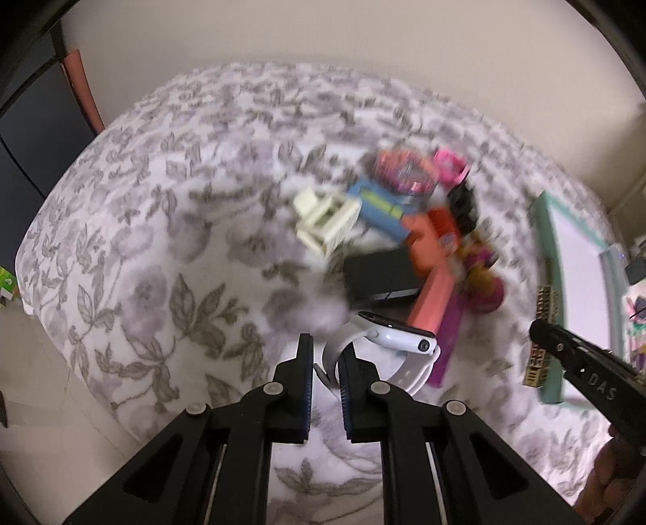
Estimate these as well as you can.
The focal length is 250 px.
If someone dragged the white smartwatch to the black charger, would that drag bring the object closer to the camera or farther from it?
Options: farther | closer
farther

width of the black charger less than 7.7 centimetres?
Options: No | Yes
Yes

